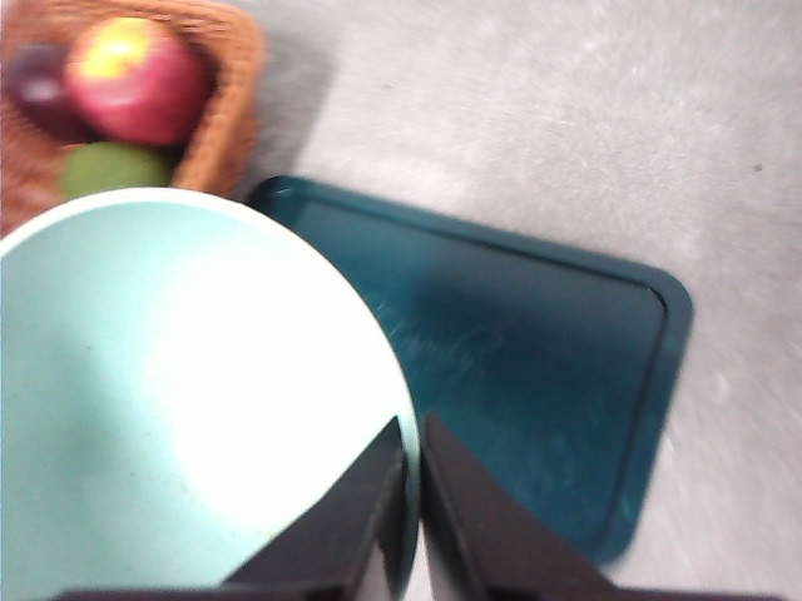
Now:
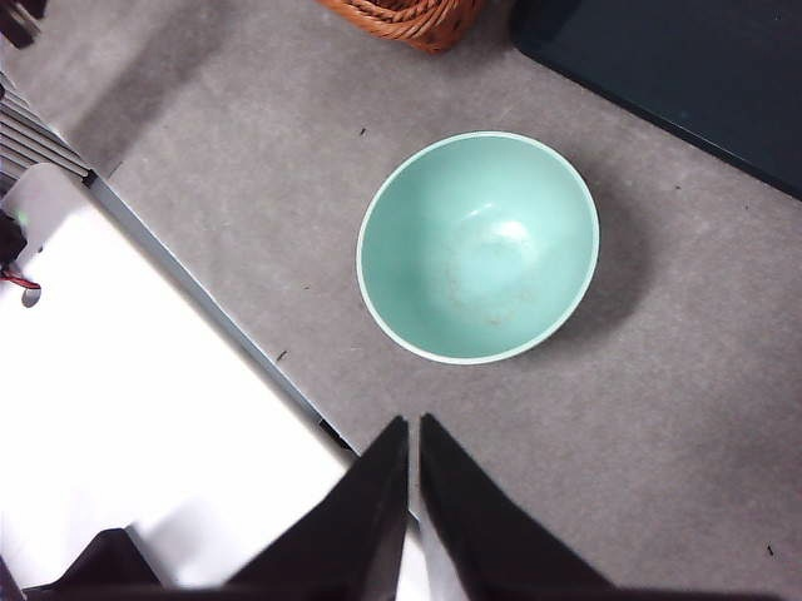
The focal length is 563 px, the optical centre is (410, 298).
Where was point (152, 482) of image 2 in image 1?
out of view
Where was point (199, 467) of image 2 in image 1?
out of view
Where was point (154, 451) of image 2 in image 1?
out of view
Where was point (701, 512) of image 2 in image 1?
out of view
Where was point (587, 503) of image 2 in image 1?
out of view
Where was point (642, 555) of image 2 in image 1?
out of view
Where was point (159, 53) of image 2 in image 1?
out of view
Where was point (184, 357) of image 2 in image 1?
out of view
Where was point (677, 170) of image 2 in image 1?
hidden
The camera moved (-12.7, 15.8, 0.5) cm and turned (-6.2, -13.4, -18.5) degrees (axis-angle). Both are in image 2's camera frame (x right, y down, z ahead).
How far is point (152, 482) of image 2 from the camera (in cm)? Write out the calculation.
Match in image 1: out of view, so can't triangulate
Estimated depth: about 36.1 cm
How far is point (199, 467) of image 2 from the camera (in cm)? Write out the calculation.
Match in image 1: out of view, so can't triangulate
Estimated depth: about 35.3 cm
